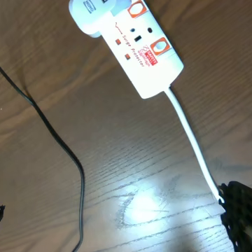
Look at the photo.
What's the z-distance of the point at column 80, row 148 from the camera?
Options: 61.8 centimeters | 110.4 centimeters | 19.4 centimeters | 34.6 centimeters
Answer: 34.6 centimeters
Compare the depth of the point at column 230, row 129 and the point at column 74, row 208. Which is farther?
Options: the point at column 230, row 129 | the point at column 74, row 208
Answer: the point at column 74, row 208
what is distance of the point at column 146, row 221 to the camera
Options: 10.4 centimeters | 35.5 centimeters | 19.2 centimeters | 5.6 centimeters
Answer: 35.5 centimeters
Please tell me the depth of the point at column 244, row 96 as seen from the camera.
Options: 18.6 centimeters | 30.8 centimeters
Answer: 30.8 centimeters
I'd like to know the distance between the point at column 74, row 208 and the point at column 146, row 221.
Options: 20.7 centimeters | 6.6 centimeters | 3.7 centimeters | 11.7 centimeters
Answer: 11.7 centimeters
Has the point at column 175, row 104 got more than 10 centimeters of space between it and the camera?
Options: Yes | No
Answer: Yes
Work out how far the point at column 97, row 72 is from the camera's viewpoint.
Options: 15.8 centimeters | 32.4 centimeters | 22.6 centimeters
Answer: 32.4 centimeters
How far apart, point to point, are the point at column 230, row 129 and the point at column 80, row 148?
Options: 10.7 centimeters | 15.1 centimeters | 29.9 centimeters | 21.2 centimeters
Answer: 21.2 centimeters
